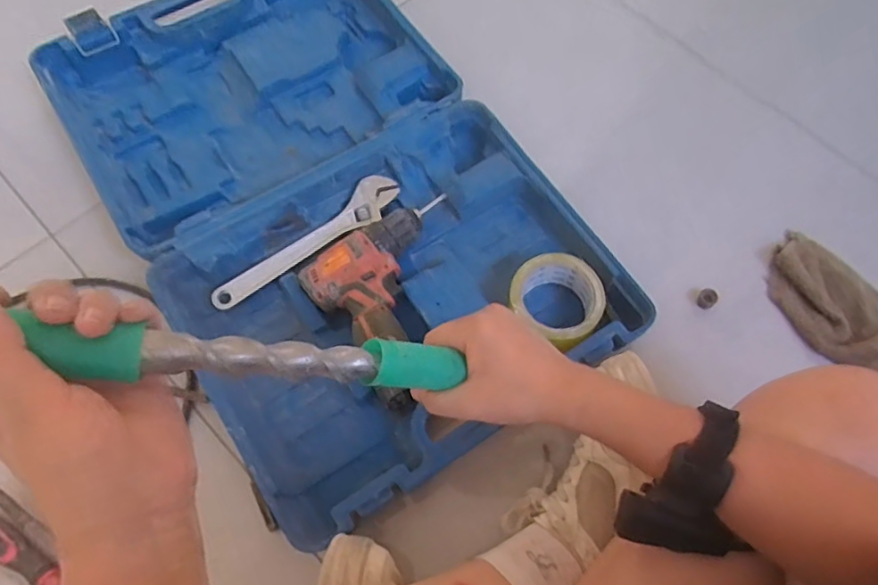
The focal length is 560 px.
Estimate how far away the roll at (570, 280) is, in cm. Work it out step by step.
Edges: (523, 264), (596, 327)
Actual size across the line of sight ≈ 10.5 cm
Size in the image = √((596 - 523)² + (327 - 264)²) = 96 px
Depth = focal length · actual size / size in the image = 560 · 10.5 / 96 = 61.2 cm
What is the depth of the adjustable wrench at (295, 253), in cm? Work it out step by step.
Edges: (221, 310), (395, 181)
Actual size across the line of sight ≈ 25.2 cm
Size in the image = √((395 - 221)² + (310 - 181)²) = 217 px
Depth = focal length · actual size / size in the image = 560 · 25.2 / 217 = 65.0 cm
